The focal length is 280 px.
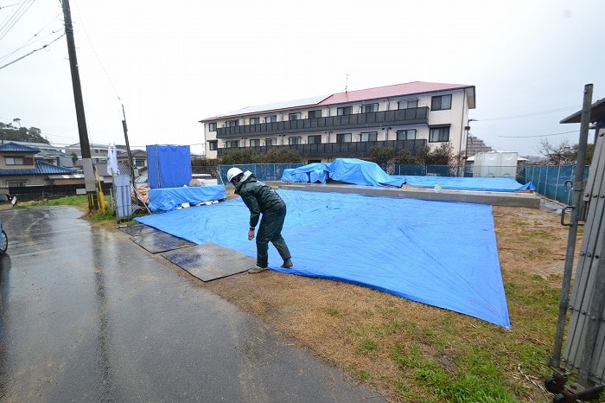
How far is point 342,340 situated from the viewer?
2578mm

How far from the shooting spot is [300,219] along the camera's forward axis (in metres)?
7.86

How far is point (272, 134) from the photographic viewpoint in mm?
30188

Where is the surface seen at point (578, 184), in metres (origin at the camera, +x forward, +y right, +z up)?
(1.78, 1.78, 0.11)

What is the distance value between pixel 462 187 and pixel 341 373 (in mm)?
11786

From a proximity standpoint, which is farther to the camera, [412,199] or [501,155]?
[501,155]

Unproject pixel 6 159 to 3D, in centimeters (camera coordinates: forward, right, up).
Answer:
(2658, -2858, 405)

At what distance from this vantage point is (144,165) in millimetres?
42344

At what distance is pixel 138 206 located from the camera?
30.6 feet

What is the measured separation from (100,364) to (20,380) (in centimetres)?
54

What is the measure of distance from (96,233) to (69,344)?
5.53 m

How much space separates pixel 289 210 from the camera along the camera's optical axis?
9.02 meters

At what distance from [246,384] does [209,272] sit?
2.45 m

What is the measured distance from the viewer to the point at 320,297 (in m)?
3.39

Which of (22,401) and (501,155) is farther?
(501,155)

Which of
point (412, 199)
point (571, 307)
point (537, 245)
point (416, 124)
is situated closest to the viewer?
point (571, 307)

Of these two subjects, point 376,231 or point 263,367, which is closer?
point 263,367

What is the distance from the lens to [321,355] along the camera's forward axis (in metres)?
2.40

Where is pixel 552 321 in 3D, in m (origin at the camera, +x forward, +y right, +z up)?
(2.77, 2.52, -1.20)

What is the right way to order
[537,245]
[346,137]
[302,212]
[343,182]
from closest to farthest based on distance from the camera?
[537,245], [302,212], [343,182], [346,137]

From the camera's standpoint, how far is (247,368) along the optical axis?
2271 mm

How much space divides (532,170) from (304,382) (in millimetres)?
17101

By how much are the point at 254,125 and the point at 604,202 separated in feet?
102
